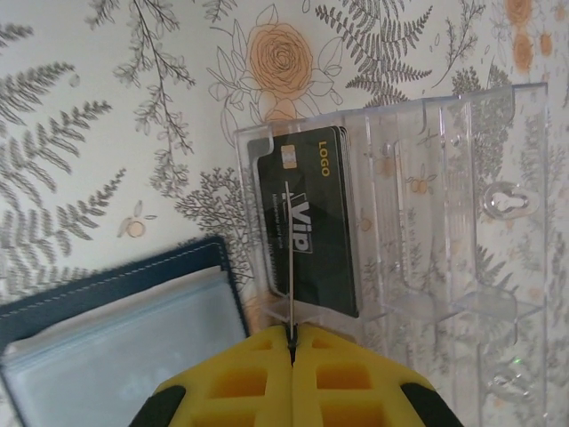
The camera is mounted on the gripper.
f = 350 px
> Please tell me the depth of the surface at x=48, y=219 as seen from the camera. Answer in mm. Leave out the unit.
145
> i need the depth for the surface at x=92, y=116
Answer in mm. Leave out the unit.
149
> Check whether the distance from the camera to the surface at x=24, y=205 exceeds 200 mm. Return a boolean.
false
